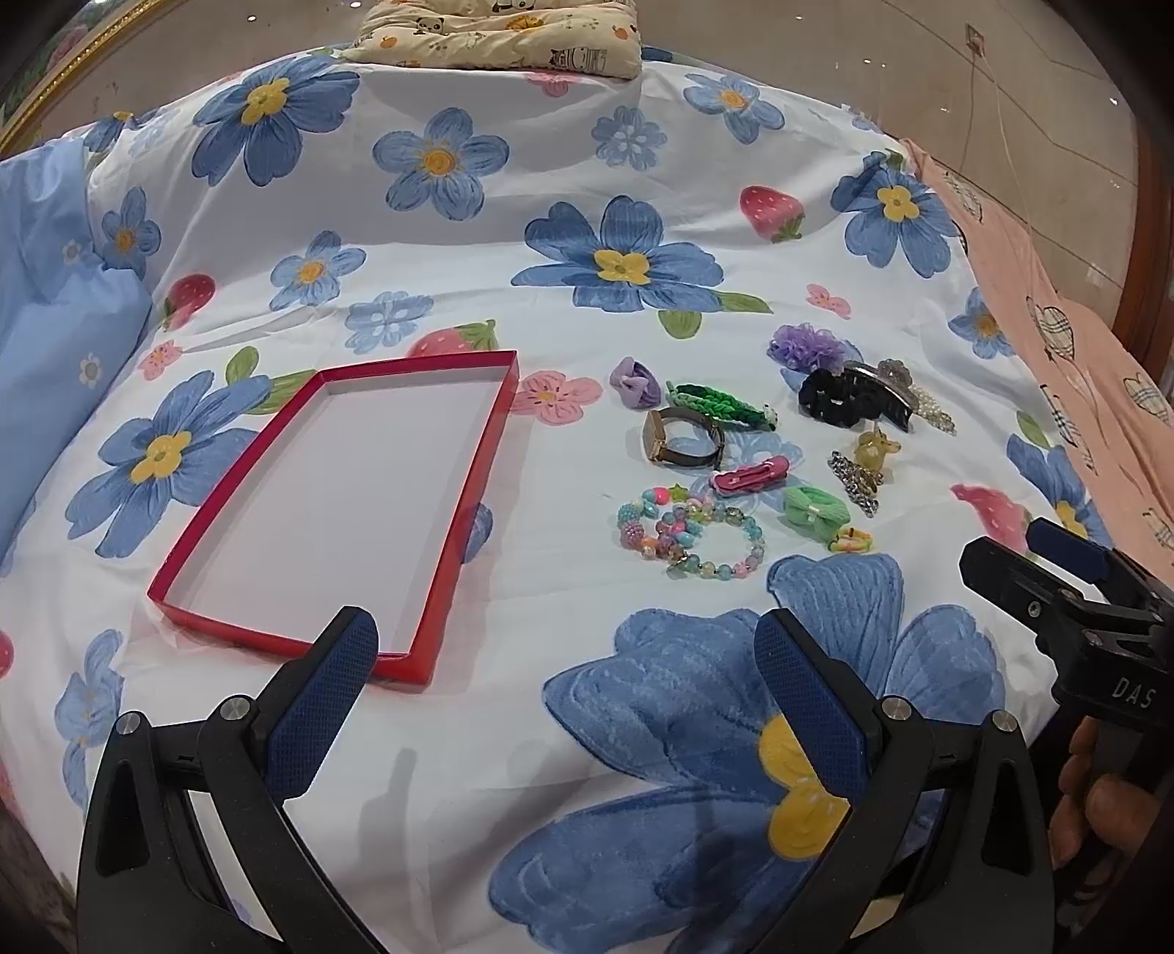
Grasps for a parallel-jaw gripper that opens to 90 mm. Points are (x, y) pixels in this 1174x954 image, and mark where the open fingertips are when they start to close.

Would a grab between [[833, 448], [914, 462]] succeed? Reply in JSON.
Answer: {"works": true}

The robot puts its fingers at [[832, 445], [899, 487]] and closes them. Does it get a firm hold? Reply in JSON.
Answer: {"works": false, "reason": "slips"}

